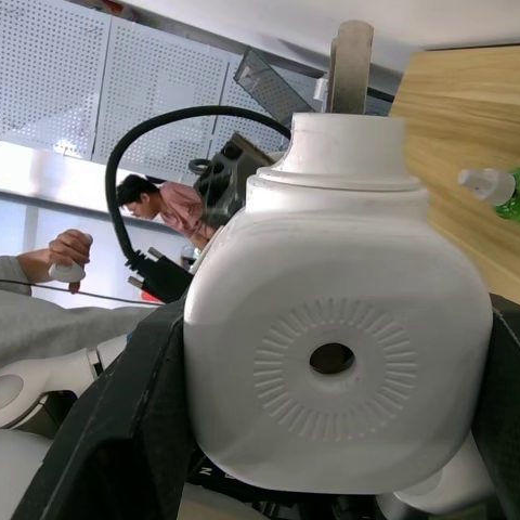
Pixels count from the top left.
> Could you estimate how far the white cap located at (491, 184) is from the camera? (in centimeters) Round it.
about 33 centimeters
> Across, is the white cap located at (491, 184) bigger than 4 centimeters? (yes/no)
no
